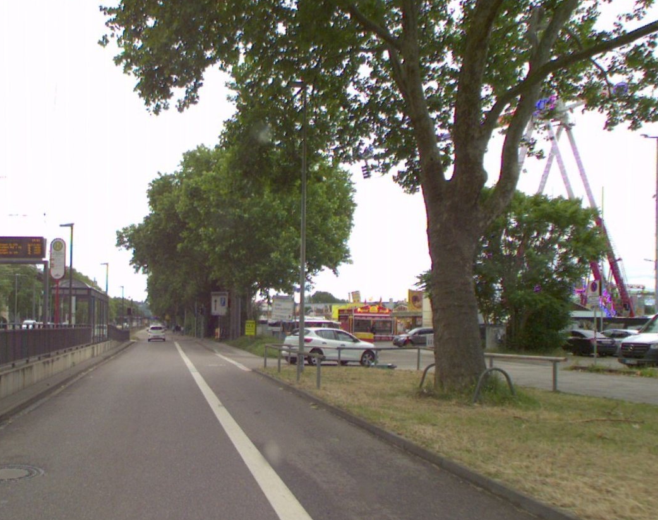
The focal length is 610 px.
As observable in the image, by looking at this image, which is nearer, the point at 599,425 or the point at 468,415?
the point at 599,425

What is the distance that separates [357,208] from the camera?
182 ft

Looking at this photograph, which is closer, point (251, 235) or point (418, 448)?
point (418, 448)

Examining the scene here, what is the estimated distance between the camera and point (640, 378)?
2092cm

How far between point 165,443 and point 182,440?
27 centimetres

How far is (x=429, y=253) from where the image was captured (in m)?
13.9

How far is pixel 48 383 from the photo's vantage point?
531 inches

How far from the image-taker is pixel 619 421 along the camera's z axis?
10199 mm

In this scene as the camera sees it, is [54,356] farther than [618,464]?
Yes

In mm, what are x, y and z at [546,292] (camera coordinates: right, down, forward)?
(9931, 1709, 34215)

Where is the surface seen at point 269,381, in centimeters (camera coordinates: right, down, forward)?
(-166, 318, 1630)

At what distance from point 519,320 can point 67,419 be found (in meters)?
31.3

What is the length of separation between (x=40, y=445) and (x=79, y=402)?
14.7 ft

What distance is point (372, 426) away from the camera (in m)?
8.93

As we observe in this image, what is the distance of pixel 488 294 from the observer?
121 feet

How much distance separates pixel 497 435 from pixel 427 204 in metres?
6.68

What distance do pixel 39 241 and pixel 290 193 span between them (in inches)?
324

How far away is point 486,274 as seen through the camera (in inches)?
1549

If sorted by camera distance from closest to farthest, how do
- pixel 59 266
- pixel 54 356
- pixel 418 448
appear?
pixel 418 448
pixel 54 356
pixel 59 266

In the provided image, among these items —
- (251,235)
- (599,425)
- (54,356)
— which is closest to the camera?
(599,425)

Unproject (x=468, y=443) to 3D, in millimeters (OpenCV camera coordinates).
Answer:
(1506, 2136, 7725)

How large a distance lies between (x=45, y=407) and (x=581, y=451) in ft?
27.5

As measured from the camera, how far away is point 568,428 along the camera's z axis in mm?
9263
